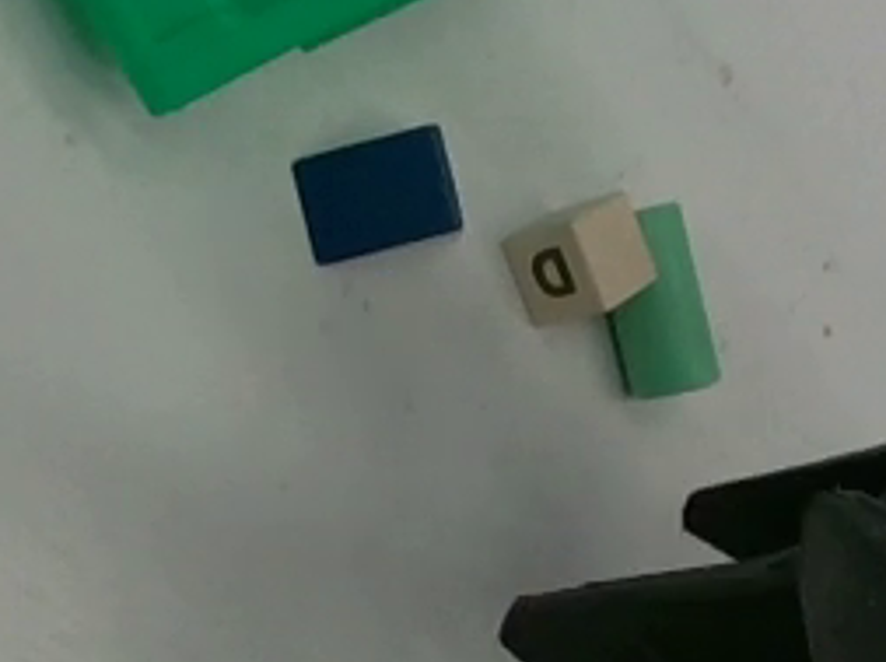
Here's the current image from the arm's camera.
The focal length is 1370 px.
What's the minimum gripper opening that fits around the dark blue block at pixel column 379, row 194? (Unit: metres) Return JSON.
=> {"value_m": 0.040}
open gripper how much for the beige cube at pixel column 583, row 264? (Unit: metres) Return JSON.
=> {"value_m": 0.039}
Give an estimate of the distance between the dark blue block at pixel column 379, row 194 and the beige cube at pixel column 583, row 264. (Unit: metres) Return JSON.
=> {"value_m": 0.069}
